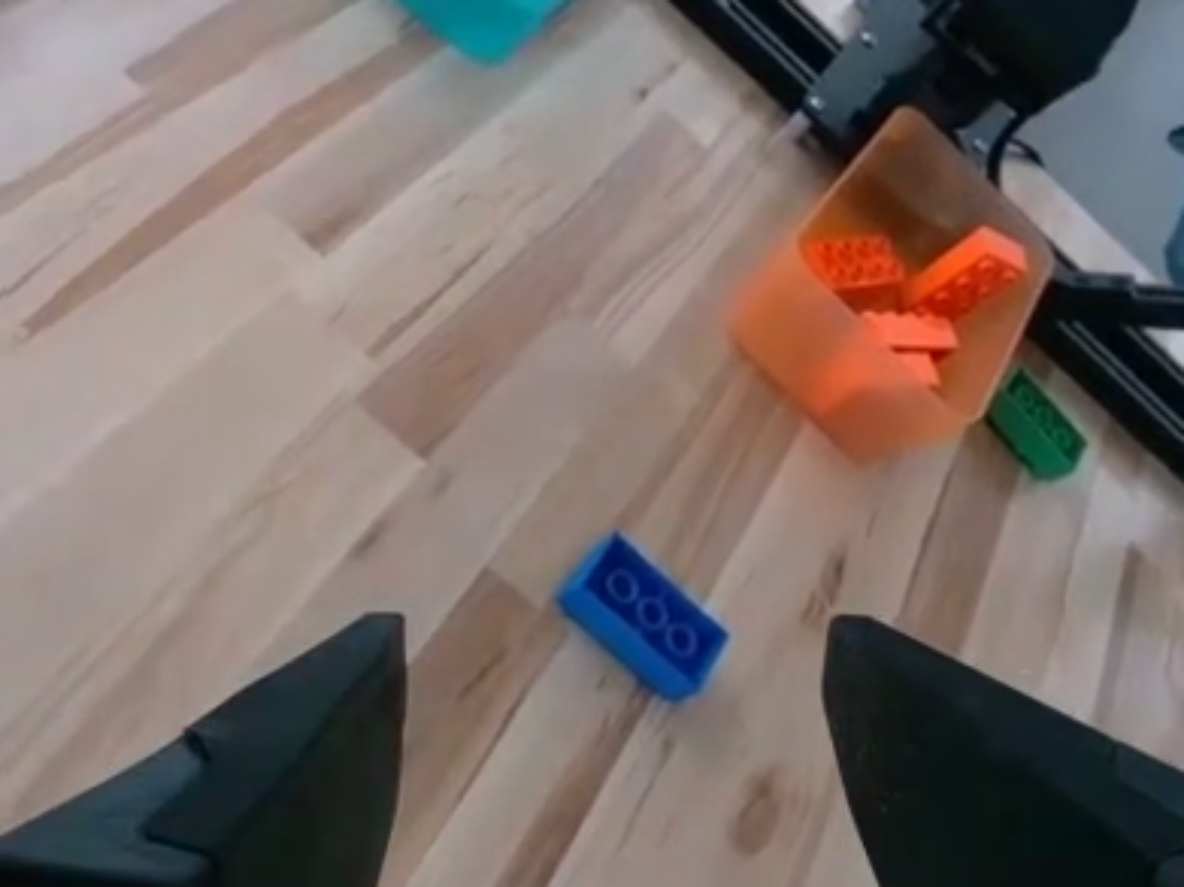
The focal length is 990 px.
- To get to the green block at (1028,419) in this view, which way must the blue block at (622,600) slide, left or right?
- Right.
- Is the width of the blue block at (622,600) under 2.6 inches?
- Yes.
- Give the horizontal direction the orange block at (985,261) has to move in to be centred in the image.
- Left.
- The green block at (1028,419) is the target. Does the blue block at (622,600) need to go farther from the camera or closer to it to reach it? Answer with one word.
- Farther.
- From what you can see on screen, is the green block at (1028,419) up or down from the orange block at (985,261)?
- Down.
